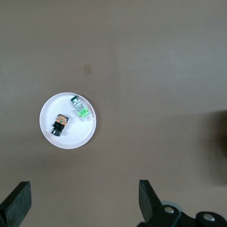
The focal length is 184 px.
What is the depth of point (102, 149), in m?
0.618
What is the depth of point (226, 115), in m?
0.590
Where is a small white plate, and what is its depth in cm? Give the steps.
Pixel: (73, 138)
Edge pixels: (39, 121), (96, 121)
Size in pixels = 96 - 39 = 57 px
Actual size ~ 18.6 cm
Distance = focal length * actual size / size in pixels = 184 * 18.6 / 57 = 60.0 cm
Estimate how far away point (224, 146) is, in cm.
60.0
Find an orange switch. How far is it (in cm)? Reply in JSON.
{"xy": [58, 125], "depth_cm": 58.5}
